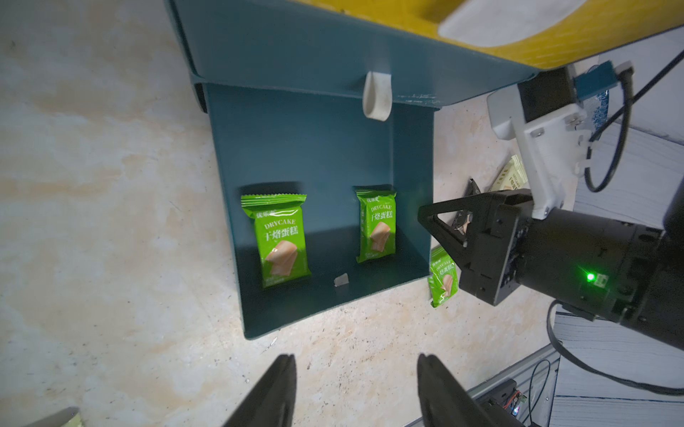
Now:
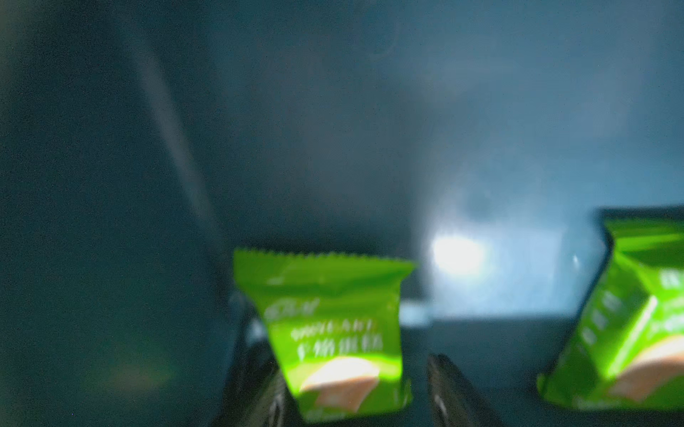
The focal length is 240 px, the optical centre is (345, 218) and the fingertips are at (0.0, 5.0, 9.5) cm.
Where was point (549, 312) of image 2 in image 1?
[351, 224]
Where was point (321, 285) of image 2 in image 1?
[275, 204]
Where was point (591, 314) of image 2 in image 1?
[361, 221]
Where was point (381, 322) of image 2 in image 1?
[297, 221]
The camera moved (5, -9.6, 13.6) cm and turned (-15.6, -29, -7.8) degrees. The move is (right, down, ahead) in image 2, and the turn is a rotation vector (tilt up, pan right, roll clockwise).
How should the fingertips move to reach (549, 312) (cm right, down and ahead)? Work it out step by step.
In image 1: (351, 224)
Lens distortion: small
Without the rotation = (351, 224) rotated by (15.6, 29, 7.8) degrees = (493, 162)
Parallax in y = 162 - 312 = -150 px
Pixels from centre = 162 - 218 = -56 px
Depth = (focal length * move down - pixels from centre * move ahead) / parallax = (240 * (-9.6) - (-56) * 13.6) / (-150) = (-2304 - (-761.6)) / (-150) = -1542.4 / (-150) = 10.3 cm
Right of the camera: about 8.8 cm
Down from the camera: about 3.8 cm
From the fingertips = (right, down, depth) - fingertips = (8.8, 3.8, 10.3) - (0.0, 5.0, 9.5) = (8.8, -1.2, 0.8) cm
Between the fingers? no
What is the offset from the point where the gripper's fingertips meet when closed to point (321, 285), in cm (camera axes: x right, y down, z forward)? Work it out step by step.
In image 1: (275, 204)
Lens distortion: small
Without the rotation = (275, 204) rotated by (15.6, 29, 7.8) degrees = (407, 134)
Parallax in y = 134 - 285 = -151 px
Pixels from centre = 134 - 218 = -84 px
Depth = (focal length * move down - pixels from centre * move ahead) / parallax = (240 * (-9.6) - (-84) * 13.6) / (-151) = (-2304 - (-1142.4)) / (-151) = -1161.6 / (-151) = 7.7 cm
Right of the camera = (x - centre x) * depth / focal length = (321 - 345) * 7.7 / 240 = -0.8 cm
Down from the camera = (y - centre y) * depth / focal length = (285 - 218) * 7.7 / 240 = 2.1 cm
From the fingertips = (right, down, depth) - fingertips = (-0.8, 2.1, 7.7) - (0.0, 5.0, 9.5) = (-0.8, -2.9, -1.8) cm
Between the fingers? no
